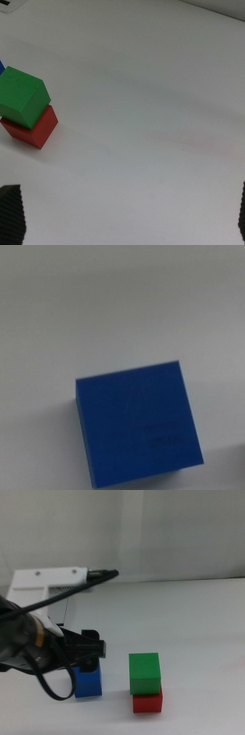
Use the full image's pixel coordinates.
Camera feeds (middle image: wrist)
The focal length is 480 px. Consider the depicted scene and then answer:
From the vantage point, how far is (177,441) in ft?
0.706

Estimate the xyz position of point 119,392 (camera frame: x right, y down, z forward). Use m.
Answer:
(-0.001, 0.011, 0.219)

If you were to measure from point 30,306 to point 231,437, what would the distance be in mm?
136

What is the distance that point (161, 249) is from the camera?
28.6 cm

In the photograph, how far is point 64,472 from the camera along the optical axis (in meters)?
0.264

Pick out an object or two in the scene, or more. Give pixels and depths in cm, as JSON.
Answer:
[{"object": "blue cube", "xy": [137, 427], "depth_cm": 21.6}]

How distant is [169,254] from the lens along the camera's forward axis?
0.935 ft

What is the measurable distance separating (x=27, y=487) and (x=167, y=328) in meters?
0.117

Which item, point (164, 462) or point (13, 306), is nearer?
point (164, 462)

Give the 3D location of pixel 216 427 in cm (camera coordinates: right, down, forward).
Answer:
(5.2, 3.3, 26.7)

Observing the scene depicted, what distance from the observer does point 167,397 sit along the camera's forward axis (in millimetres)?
219

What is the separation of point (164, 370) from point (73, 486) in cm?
8.8

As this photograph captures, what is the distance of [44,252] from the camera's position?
0.287 m

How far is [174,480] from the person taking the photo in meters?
0.262

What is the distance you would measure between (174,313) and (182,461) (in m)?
0.098

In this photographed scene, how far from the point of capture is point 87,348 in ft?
0.908

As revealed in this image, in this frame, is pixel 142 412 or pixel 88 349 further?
pixel 88 349
